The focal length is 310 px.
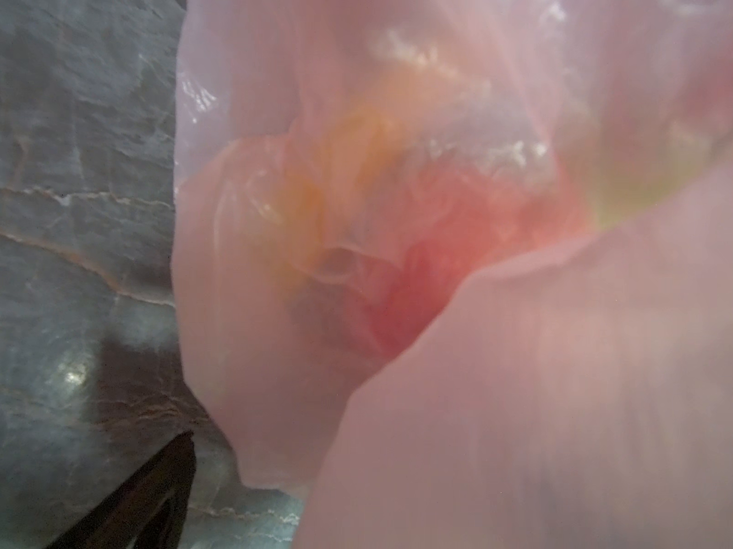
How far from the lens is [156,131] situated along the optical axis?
0.099 m

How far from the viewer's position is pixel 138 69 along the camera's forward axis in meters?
0.097

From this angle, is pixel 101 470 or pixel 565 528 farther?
pixel 101 470

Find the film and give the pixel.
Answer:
(530, 380)

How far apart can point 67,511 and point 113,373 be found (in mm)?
42

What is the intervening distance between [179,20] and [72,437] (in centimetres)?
13.3

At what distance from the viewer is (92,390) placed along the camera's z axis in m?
0.094

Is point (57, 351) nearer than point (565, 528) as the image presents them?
No

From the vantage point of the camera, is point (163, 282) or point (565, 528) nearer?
point (565, 528)

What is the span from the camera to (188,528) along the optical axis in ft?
0.351

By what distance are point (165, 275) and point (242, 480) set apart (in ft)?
0.250

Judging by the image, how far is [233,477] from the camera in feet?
0.370

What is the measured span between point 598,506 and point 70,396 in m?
0.162

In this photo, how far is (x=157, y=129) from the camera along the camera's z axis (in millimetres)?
99

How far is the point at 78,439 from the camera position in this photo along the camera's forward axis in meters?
0.093

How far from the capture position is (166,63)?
100mm

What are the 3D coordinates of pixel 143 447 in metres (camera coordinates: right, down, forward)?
(-0.076, 0.055, 0.101)

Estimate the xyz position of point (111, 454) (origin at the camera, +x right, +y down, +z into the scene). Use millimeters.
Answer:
(-84, 56, 97)
